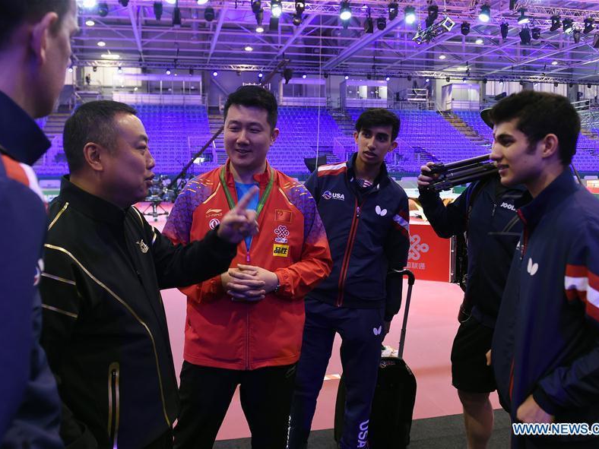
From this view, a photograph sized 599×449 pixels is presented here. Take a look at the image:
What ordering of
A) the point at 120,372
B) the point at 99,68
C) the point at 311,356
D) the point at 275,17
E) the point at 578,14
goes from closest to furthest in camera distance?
1. the point at 120,372
2. the point at 311,356
3. the point at 275,17
4. the point at 578,14
5. the point at 99,68

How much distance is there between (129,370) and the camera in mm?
1243

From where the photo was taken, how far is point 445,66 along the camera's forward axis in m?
20.7

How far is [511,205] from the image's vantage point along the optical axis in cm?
216

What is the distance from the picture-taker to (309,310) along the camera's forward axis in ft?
8.15

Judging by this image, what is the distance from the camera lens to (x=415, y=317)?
506cm

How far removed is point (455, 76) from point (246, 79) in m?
9.17

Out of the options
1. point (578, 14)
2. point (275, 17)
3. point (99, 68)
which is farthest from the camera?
point (99, 68)

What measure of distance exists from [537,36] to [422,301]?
32.0 feet

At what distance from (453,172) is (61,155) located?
17.3m

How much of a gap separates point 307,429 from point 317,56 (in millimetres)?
18683

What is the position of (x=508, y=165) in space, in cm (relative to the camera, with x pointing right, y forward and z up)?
(68, 160, 19)

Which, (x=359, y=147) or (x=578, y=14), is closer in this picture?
(x=359, y=147)

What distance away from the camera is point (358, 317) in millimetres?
2437

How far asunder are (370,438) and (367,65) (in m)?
20.3

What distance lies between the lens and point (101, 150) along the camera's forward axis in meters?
1.35

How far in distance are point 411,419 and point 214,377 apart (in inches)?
55.0

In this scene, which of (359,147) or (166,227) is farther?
(359,147)

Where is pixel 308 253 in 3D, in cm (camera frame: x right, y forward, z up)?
(4, 200, -12)

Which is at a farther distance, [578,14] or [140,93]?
[140,93]

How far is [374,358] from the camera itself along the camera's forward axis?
2.44m

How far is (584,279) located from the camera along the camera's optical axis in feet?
4.35

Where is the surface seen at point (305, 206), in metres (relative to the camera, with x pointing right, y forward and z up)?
(0.02, 2.00, 0.07)
